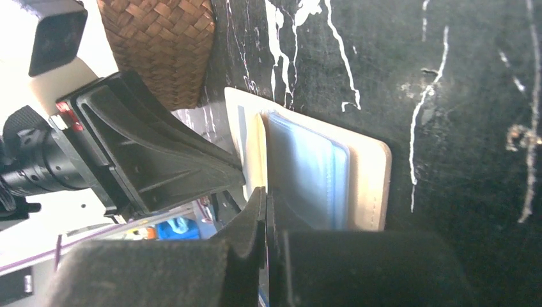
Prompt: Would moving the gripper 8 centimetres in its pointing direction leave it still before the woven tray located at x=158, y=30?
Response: yes

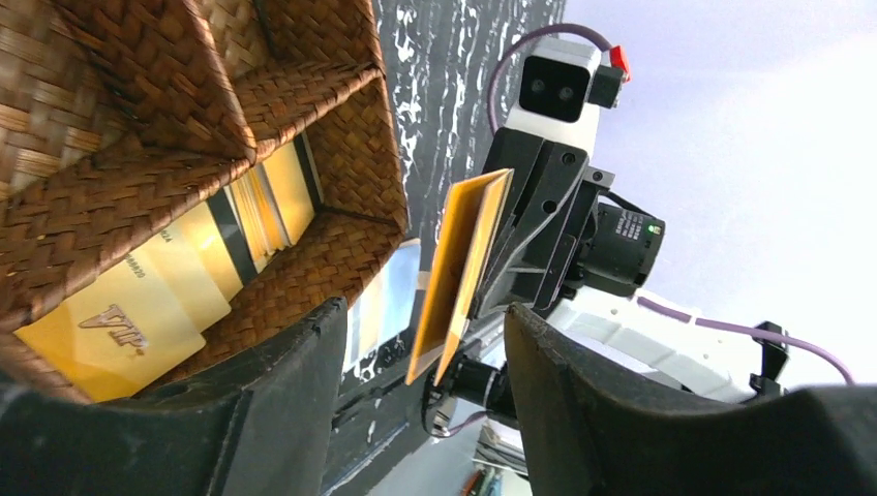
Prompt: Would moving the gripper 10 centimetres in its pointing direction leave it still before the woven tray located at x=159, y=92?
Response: no

